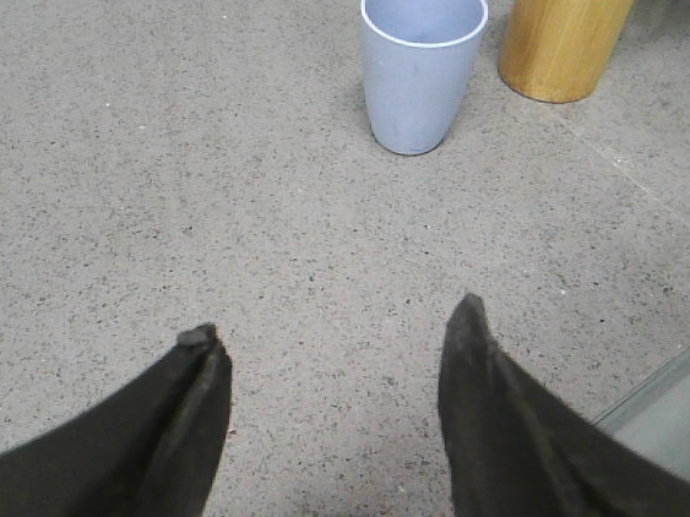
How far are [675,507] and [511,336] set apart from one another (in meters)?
0.298

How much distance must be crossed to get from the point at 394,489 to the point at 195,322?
0.148 m

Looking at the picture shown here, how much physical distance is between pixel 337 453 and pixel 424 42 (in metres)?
0.280

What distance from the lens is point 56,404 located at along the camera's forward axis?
33.4 centimetres

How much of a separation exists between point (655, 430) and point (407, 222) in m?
0.186

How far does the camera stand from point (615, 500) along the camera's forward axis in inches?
2.64

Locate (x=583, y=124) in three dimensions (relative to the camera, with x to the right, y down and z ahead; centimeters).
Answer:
(18.2, -10.3, 45.7)

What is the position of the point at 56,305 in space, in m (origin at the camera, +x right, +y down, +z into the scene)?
(-0.174, 0.028, 0.369)

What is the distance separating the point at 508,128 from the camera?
45.4 cm

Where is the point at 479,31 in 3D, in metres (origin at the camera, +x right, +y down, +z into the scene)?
(0.080, -0.134, 0.351)

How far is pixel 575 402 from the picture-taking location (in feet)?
1.099

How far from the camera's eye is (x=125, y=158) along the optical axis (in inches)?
17.19

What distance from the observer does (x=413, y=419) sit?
32.9 centimetres

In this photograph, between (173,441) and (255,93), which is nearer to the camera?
(173,441)

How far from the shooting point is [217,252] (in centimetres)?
39.1

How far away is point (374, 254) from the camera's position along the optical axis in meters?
0.390

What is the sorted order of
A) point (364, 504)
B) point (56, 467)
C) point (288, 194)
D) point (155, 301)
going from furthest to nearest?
point (288, 194), point (155, 301), point (364, 504), point (56, 467)

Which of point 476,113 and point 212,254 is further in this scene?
point 476,113

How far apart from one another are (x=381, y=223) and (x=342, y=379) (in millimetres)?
114

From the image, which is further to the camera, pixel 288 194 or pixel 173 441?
pixel 288 194

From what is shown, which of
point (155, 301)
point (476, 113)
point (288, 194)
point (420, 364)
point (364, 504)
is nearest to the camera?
point (364, 504)

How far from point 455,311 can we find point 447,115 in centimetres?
30.9

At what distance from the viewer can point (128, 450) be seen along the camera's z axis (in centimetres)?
7.4
